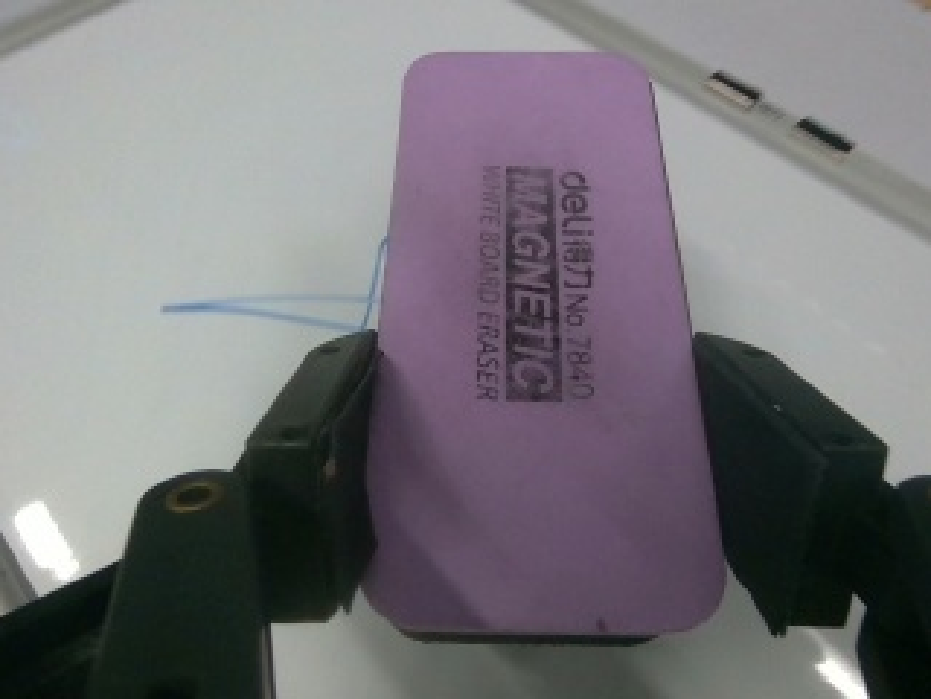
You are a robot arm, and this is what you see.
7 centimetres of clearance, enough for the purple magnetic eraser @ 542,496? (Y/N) Y
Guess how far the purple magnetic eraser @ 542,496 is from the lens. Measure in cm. It's about 8.1 centimetres away.
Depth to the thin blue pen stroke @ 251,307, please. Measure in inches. Its depth is about 6.9 inches.
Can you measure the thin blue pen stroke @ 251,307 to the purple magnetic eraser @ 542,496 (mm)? roughly 121 millimetres
